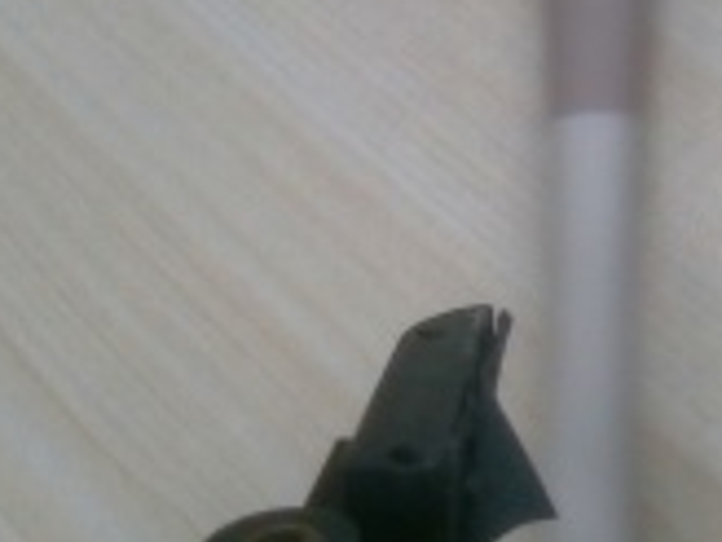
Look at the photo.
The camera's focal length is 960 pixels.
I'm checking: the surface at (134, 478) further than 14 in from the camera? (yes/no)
No

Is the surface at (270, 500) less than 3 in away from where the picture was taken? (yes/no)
No

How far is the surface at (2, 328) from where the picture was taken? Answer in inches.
~7.5 in

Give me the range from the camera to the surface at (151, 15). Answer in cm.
~19.9 cm

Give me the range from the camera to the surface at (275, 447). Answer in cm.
~16.7 cm

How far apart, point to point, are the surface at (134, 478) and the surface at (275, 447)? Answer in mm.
~26 mm

